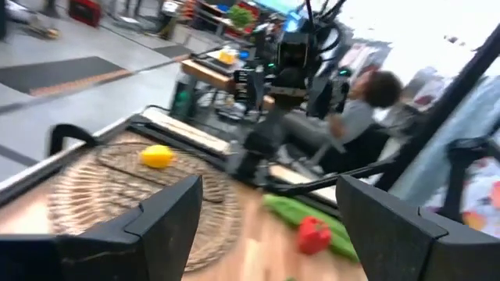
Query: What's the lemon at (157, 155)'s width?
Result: My estimate is 7 centimetres.
